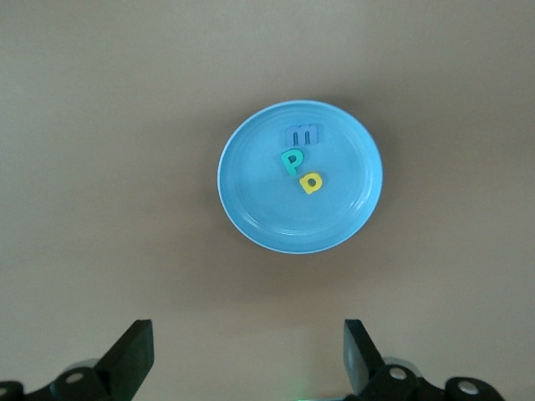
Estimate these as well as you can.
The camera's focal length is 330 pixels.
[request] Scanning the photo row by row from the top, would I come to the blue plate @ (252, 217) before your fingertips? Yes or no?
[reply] Yes.
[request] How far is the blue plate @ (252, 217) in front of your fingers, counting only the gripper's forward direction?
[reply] About 26 cm.
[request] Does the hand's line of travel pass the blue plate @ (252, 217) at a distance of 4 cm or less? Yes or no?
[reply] Yes.
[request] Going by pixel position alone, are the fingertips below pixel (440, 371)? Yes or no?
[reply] No.
